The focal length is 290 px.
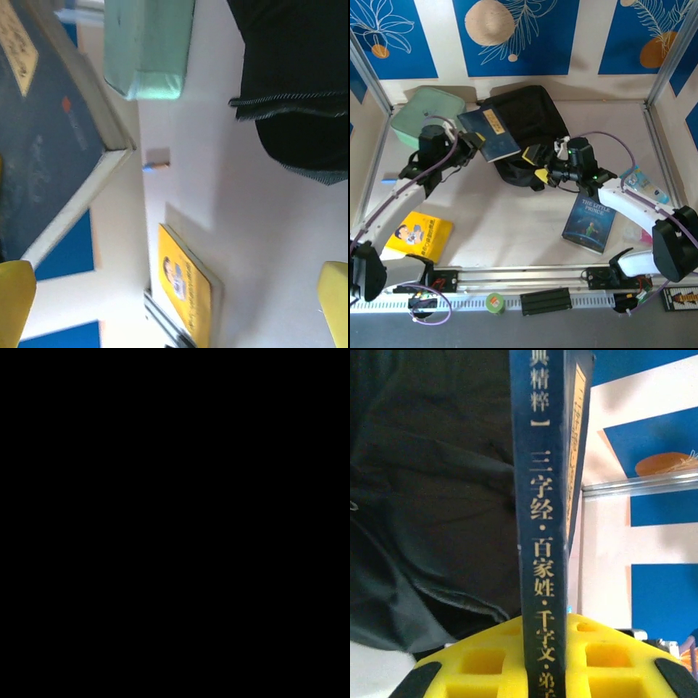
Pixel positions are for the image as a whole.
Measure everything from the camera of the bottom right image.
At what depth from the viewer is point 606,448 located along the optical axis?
27.39 inches

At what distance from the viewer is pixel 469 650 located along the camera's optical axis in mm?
72

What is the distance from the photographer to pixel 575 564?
2.541 feet

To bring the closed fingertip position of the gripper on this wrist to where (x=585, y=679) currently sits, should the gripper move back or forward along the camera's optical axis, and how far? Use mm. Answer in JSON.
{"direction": "back", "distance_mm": 37}

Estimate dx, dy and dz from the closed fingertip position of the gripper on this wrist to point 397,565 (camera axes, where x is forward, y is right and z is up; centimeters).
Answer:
(14.1, -10.9, 0.1)

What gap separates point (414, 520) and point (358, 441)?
0.077 meters

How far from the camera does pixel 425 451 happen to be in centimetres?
28.0

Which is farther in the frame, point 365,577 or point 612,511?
point 612,511

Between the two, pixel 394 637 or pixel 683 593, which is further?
pixel 683 593

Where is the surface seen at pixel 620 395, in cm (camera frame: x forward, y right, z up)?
(53.1, 18.4, 24.6)

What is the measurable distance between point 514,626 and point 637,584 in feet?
2.495

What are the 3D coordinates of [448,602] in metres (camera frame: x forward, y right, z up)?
(0.233, -0.060, -0.063)

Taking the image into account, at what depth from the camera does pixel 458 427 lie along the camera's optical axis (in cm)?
30.9

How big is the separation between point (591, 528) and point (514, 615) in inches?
22.05

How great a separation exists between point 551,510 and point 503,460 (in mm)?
328

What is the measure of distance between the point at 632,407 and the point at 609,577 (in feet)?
1.516

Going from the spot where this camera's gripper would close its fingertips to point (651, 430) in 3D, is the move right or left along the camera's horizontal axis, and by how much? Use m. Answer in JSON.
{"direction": "right", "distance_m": 0.277}

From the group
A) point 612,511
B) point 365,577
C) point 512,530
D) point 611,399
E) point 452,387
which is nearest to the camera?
point 365,577

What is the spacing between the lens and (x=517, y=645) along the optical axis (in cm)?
7.1

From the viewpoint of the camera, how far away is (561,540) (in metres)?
0.053

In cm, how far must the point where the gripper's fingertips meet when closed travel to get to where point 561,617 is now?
4.0

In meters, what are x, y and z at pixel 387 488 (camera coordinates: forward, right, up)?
(0.274, -0.127, 0.034)

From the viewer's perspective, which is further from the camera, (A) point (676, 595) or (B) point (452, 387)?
(A) point (676, 595)

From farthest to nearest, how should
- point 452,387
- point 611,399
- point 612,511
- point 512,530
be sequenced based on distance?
point 612,511
point 611,399
point 512,530
point 452,387

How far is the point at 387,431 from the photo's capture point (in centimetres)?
25.1

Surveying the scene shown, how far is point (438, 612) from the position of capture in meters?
0.253

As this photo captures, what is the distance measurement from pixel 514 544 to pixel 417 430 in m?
0.211
